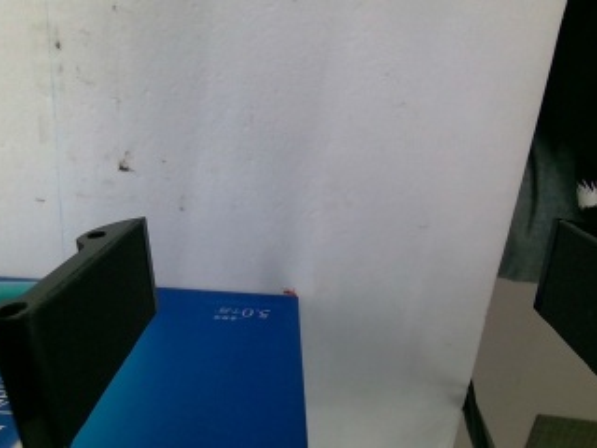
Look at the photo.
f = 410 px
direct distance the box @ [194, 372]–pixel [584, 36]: 0.373 metres
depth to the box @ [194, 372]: 0.197 metres
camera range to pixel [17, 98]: 0.243 metres
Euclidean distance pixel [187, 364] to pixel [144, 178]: 0.121 metres
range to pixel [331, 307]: 0.289 metres
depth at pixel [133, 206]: 0.263 metres
